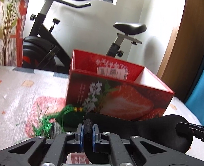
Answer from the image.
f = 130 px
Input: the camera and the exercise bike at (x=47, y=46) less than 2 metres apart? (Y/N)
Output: Y
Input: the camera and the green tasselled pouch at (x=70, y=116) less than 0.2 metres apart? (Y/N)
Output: N
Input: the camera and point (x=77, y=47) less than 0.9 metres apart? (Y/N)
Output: N
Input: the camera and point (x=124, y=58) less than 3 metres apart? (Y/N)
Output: Y
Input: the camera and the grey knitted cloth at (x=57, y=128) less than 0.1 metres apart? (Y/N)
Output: N
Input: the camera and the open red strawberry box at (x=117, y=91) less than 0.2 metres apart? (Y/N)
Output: N
